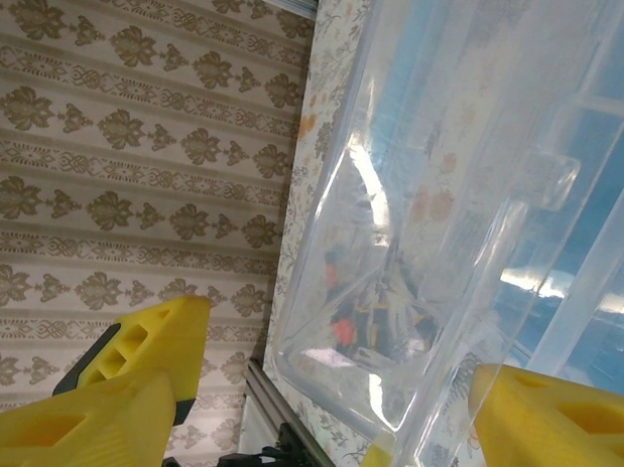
How much distance separates the camera from the spot at (x=134, y=139)? 0.683 metres
Camera distance of the spot at (x=252, y=382)? 0.772 metres
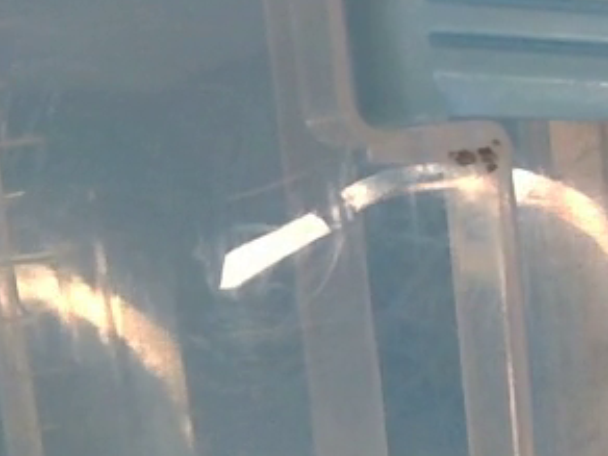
How much distance separates the camera from the spot at (x=277, y=234)? 0.240 metres
Camera distance of the spot at (x=392, y=225)? 0.260 metres
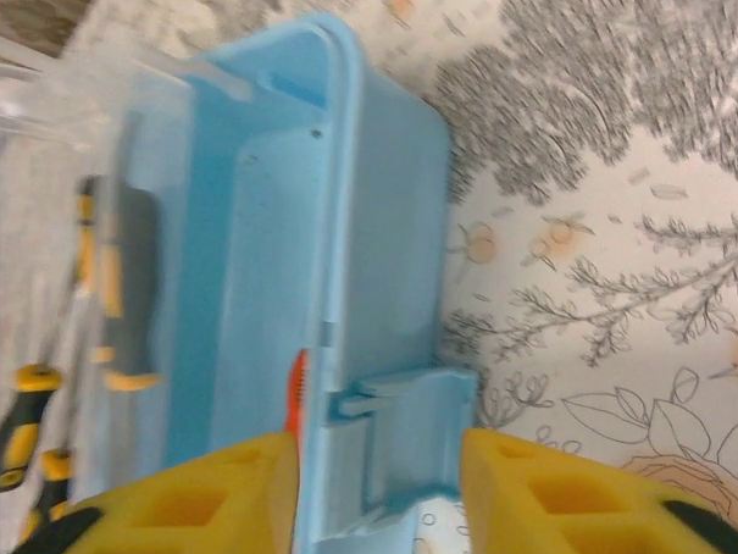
How much distance separates the camera from the case seen at (x=394, y=199)? 0.152 metres
Camera distance of the spot at (x=146, y=515)? 0.064 metres
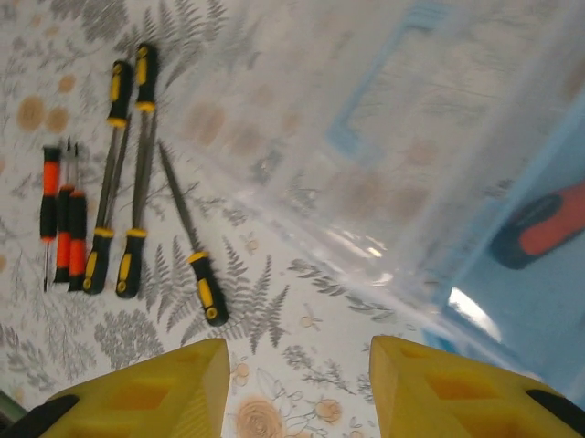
How much distance separates the camera from the red-and-black screwdriver seen at (x=545, y=224)? 0.229 metres
Camera distance of the spot at (x=535, y=24)? 0.241 metres
